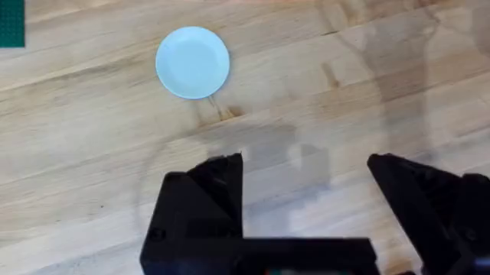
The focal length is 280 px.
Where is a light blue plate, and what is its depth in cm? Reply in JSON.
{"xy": [192, 63], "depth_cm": 44.0}
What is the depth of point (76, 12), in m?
0.44
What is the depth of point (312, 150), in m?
0.45
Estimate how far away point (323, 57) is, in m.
0.46
